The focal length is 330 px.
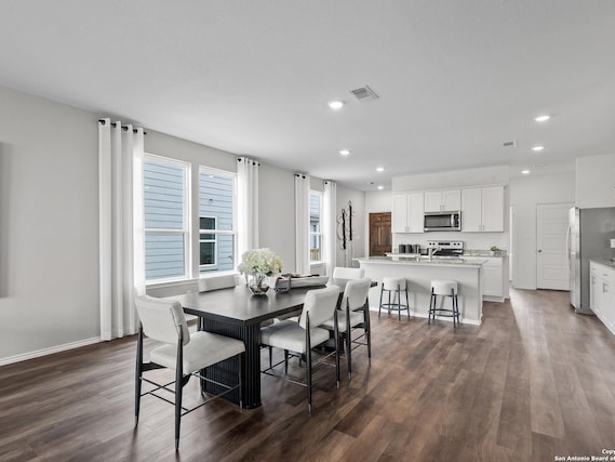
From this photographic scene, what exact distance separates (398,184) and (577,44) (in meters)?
5.37

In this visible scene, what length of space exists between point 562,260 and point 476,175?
300cm

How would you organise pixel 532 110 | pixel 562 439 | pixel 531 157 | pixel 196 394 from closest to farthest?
1. pixel 562 439
2. pixel 196 394
3. pixel 532 110
4. pixel 531 157

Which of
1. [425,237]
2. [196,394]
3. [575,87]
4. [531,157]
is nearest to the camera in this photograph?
[196,394]

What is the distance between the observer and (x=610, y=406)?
8.24ft

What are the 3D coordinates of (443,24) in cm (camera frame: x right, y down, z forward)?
(93, -142, 229)

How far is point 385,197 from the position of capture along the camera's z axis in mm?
10038

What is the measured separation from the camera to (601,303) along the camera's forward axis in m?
4.80

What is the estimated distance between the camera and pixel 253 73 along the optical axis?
2.96 m

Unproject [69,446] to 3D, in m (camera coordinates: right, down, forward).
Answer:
(-1.47, 1.33, 2.01)

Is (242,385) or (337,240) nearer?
(242,385)

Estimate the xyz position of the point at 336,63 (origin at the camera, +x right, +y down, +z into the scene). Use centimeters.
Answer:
(24, -141, 279)

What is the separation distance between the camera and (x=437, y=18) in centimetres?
224

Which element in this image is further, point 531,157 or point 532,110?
point 531,157

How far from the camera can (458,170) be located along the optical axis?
7.15 m

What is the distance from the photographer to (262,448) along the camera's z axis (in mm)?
1986

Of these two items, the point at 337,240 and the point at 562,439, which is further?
the point at 337,240

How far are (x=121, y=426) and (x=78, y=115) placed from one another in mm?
3401

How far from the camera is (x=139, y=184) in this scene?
14.1ft

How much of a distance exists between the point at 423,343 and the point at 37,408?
3730 millimetres

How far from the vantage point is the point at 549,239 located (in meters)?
7.76

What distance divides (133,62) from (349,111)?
226cm

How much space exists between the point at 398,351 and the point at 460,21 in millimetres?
3108
